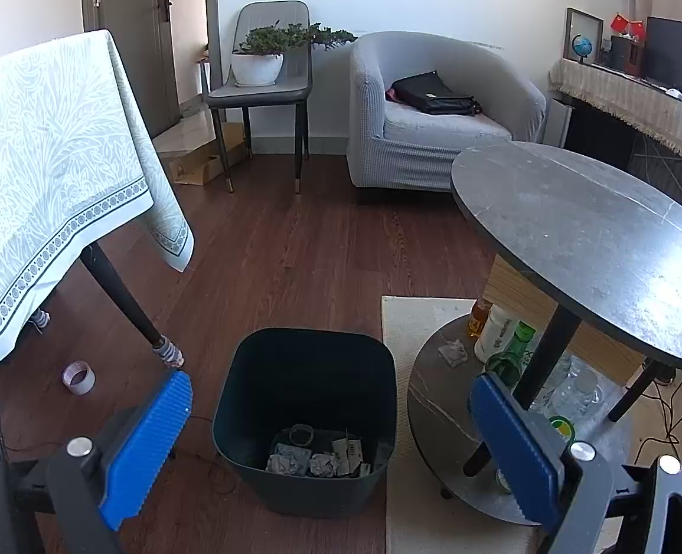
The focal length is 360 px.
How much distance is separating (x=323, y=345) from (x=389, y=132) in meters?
0.87

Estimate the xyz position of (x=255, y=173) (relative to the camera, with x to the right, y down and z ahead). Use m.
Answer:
(-0.403, -0.492, 1.649)

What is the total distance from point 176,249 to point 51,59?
38.7cm

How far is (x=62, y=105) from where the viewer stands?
306 millimetres

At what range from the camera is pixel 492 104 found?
4.091 ft

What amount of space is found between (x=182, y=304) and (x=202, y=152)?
3.575 feet

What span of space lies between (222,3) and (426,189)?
1.35m

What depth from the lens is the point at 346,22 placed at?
1405 millimetres

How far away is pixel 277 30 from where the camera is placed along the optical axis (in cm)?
114.5

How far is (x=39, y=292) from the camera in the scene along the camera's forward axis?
31.2 centimetres

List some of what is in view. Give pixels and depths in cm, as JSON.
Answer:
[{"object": "plant", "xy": [267, 64], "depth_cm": 125.2}, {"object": "dark green trash bin", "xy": [308, 383], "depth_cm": 59.7}, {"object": "round grey marble table", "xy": [597, 247], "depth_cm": 28.7}, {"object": "tape roll", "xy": [79, 377], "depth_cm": 71.3}]

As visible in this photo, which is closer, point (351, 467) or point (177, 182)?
point (351, 467)

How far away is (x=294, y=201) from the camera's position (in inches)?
56.11

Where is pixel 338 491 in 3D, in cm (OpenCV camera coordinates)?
(-0.2, 25.8, 38.1)

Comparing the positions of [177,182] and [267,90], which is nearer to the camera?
[267,90]

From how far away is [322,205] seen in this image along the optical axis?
1400mm

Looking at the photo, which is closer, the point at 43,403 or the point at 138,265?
the point at 43,403

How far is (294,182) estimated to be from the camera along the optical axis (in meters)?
1.57
